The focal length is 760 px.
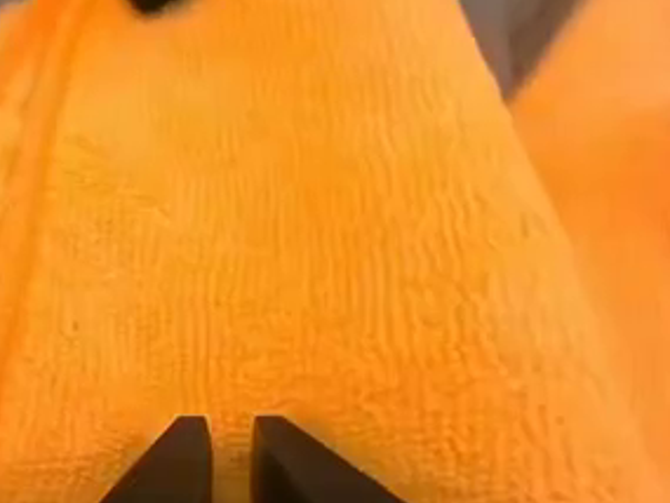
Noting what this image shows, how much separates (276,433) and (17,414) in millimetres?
41

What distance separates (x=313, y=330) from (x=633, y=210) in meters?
0.06

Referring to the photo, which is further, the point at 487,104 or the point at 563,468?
the point at 487,104

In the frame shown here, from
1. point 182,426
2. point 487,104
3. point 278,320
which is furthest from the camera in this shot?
point 487,104

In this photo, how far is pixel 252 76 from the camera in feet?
0.52

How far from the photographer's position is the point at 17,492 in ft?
0.33

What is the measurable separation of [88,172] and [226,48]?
0.04m

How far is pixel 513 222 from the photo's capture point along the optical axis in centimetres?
12.5

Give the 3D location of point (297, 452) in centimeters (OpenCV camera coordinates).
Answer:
(-0.5, 2.4, 9.2)

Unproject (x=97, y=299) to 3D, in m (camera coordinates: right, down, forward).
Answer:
(-0.039, 0.008, 0.122)

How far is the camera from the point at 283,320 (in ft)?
0.39

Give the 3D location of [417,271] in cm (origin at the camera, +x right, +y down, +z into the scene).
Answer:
(1.2, 0.3, 12.1)

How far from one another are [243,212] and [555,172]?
0.179 feet

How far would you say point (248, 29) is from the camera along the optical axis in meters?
0.17

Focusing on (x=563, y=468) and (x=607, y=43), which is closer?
(x=563, y=468)

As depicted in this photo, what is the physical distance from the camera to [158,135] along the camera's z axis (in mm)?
149

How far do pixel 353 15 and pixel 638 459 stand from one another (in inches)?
4.05

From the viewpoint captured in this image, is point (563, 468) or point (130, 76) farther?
point (130, 76)

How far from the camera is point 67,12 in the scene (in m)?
0.17

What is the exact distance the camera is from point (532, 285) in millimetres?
118

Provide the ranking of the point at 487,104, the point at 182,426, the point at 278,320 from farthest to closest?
the point at 487,104 → the point at 278,320 → the point at 182,426

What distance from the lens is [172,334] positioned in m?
0.12

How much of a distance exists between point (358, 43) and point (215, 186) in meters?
0.04
